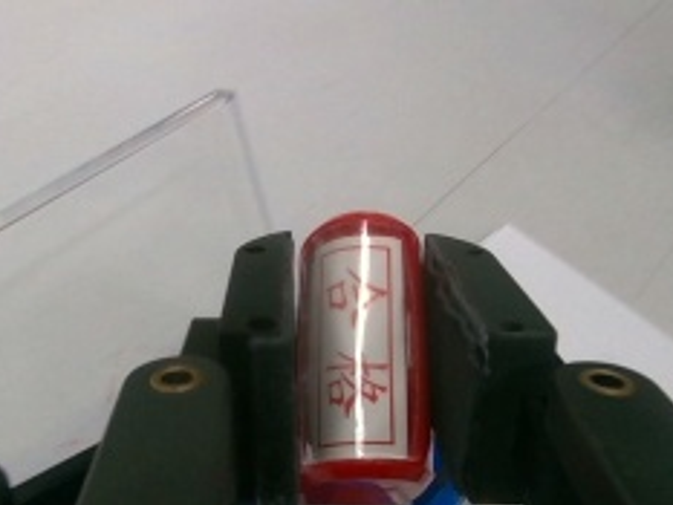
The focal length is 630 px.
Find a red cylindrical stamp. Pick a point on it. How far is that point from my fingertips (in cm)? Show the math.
Where the fingertips would meet: at (342, 319), depth ≈ 10.8 cm
Red cylindrical stamp: at (362, 376), depth ≈ 10.1 cm
Forward = object depth - fingertip depth = 10.1 - 10.8 = -0.7 cm
Right of the fingertips ≈ 0.3 cm
Down from the fingertips ≈ 0.9 cm
Total distance = sqrt(forward^2 + right^2 + down^2) = sqrt((-0.7)^2 + 0.3^2 + 0.9^2) = 1.2 cm
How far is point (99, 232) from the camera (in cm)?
25.3
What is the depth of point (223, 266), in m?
0.251
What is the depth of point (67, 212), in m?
0.257
